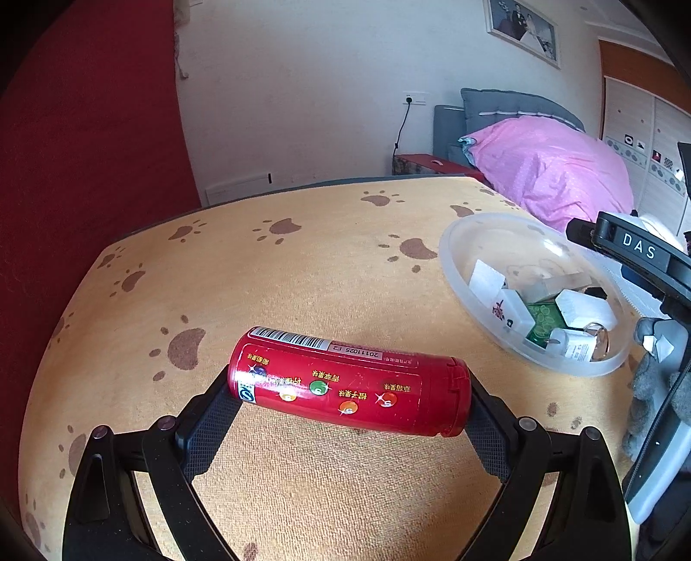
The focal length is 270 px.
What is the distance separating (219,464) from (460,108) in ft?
6.333

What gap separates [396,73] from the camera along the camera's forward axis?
1189mm

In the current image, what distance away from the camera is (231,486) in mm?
114

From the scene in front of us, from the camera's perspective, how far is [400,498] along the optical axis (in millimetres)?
110

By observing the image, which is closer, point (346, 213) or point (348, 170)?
point (346, 213)

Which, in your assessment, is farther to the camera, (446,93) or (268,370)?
(446,93)

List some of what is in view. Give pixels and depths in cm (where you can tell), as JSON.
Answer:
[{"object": "orange paw-print tablecloth", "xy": [302, 281], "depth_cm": 24.5}, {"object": "clear round plastic bowl", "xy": [457, 276]}]

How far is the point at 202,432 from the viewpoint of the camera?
0.068 m

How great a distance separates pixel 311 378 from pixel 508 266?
0.260m

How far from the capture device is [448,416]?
0.081 m

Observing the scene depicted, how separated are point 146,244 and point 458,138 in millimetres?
1754

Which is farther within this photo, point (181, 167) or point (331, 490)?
point (181, 167)

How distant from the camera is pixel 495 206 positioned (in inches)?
14.79

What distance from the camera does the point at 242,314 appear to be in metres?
0.215

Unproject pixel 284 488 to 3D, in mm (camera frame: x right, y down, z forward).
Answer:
(-34, 109, 116)

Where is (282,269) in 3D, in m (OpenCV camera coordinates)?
(-0.063, -0.023, 0.258)

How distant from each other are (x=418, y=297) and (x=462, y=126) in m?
1.708

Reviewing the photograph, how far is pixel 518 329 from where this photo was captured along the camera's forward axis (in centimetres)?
16.0
